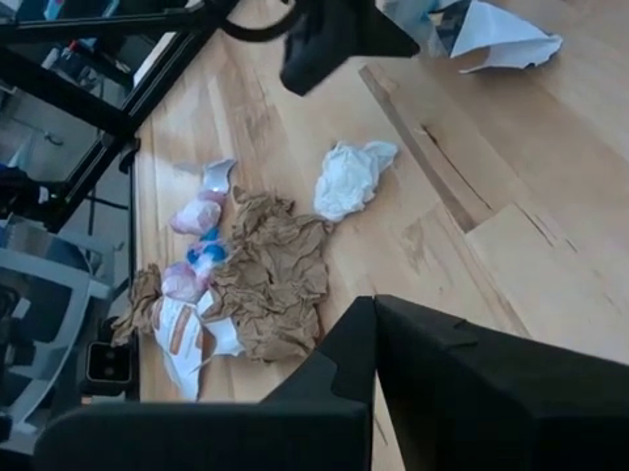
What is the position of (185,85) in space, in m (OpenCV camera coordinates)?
(-0.196, -0.228, 0.656)

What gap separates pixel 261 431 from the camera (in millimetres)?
36

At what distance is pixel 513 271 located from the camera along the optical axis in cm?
22.9

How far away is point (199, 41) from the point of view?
653 millimetres

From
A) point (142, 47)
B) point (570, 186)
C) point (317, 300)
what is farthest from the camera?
point (142, 47)

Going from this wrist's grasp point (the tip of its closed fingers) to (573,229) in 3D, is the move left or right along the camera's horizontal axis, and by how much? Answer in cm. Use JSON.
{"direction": "right", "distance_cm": 12.0}

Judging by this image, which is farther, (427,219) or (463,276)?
(427,219)

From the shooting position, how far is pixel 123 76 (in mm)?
2770

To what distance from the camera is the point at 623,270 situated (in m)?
0.193

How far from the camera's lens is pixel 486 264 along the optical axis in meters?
0.240

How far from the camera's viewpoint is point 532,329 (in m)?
0.212

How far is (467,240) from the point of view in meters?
0.254

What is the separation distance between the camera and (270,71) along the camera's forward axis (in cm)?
49.1

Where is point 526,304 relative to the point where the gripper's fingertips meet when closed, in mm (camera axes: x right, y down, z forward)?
(97, 17, 110)

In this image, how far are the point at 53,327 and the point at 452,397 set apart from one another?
1.473 metres

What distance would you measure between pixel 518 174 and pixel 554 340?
9.8 centimetres

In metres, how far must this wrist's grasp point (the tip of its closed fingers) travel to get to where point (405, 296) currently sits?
0.168

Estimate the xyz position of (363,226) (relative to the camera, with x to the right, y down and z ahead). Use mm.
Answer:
(37, -6, 314)

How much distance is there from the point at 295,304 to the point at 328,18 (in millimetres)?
190

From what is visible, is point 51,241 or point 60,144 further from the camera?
point 60,144

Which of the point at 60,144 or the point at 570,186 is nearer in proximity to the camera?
the point at 570,186

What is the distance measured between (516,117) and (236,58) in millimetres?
415

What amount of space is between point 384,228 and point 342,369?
23.9 cm

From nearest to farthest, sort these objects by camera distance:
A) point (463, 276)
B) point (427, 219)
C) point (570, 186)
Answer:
point (570, 186)
point (463, 276)
point (427, 219)

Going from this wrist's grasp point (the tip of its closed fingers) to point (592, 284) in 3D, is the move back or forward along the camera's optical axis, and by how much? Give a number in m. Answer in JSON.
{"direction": "forward", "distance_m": 0.092}

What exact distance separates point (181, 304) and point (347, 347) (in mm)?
346

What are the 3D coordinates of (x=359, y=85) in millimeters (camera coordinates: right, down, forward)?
(40, -132, 373)
